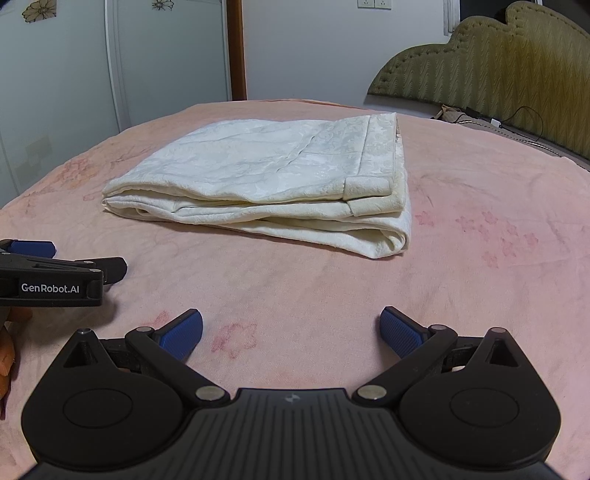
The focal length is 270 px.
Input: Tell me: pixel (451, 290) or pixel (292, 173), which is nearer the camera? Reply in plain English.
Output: The nearer one is pixel (451, 290).
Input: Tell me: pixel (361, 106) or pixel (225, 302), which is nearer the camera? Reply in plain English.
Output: The nearer one is pixel (225, 302).
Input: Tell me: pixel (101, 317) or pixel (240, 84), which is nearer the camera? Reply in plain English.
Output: The nearer one is pixel (101, 317).
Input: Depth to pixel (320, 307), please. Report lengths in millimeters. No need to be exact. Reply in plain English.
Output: It's 158 millimeters away.
